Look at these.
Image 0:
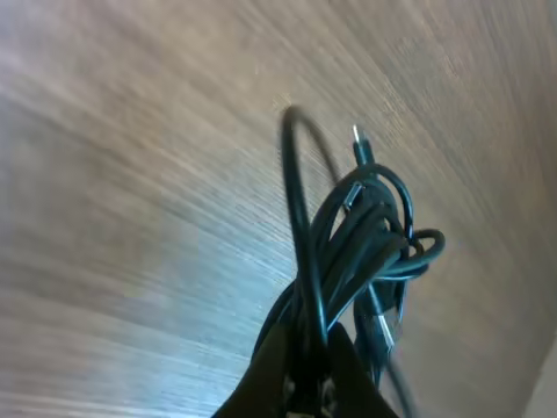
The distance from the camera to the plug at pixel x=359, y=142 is 284 mm.
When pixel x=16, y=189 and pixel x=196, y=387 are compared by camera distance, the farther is pixel x=196, y=387.
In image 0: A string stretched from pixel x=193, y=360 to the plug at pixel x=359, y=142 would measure 192 mm.
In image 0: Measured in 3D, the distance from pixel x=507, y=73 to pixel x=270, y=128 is 304 mm.
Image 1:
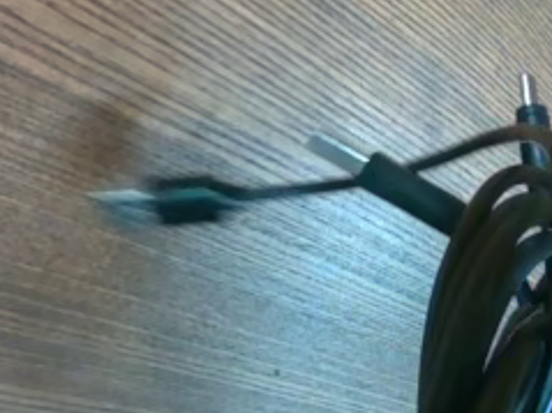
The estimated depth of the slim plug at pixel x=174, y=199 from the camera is 221 mm.
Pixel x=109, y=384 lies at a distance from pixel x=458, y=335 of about 163 mm.
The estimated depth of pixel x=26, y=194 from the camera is 203 mm.
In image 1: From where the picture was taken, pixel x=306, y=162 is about 236 mm away.
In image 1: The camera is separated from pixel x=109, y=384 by 233 mm.
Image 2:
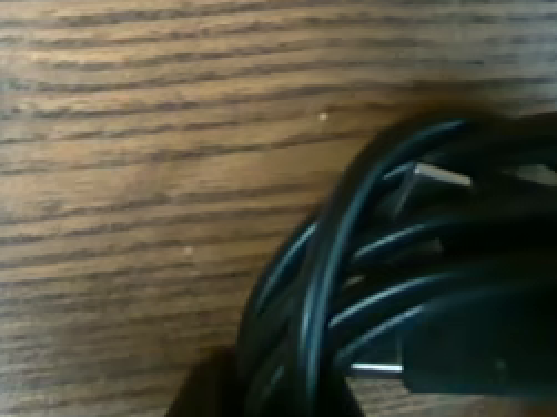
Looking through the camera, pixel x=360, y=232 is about 86 mm away.
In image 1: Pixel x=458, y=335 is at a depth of 90 mm.
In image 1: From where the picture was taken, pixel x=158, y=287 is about 229 mm away.
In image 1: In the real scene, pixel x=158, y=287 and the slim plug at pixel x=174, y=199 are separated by 27 mm, point to point.
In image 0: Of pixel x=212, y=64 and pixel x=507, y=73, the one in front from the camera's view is pixel x=212, y=64.
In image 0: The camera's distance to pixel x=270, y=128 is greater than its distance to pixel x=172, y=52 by 41 mm.
